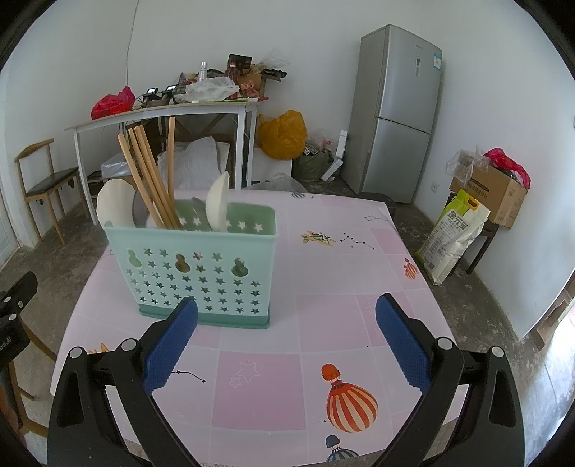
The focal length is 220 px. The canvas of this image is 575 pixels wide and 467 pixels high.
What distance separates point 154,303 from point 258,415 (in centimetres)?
18.6

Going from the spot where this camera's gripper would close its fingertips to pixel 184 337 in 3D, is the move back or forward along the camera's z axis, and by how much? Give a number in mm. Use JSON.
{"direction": "back", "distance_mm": 44}

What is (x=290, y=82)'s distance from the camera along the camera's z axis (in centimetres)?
177.1

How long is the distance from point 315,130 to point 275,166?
2.220 feet

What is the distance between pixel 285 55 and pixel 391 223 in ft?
6.614

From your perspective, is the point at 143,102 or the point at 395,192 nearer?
the point at 143,102

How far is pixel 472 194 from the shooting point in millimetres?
942

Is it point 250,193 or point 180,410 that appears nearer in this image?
point 180,410

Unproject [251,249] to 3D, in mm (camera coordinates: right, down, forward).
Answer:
(-30, 11, 199)

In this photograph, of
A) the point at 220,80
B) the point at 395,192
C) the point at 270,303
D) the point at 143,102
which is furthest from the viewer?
the point at 395,192

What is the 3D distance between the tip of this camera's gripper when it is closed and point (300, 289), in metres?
0.214

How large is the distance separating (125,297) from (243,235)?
0.802 ft

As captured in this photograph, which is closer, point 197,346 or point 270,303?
point 197,346

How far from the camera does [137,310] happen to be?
10.10 inches

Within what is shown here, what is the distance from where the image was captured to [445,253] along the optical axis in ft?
3.211

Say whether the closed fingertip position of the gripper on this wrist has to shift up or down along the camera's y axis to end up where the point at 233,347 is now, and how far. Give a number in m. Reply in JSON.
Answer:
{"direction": "down", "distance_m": 0.098}

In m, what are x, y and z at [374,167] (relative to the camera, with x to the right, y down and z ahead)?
(0.764, -0.597, 1.720)

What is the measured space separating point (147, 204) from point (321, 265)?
294 millimetres

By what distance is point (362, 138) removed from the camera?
5.800 ft

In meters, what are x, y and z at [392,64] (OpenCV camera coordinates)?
(0.848, -1.366, 1.191)

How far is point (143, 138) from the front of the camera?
0.620ft

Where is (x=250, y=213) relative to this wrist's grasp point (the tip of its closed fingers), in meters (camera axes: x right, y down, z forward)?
(-0.037, -0.061, 0.099)

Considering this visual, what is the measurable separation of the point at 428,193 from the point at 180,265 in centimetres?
217.0

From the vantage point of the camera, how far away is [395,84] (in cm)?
129.5

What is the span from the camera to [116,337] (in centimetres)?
21.1

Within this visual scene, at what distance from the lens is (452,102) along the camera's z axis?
122.2 centimetres

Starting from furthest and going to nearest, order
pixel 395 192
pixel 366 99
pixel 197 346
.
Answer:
pixel 395 192, pixel 366 99, pixel 197 346
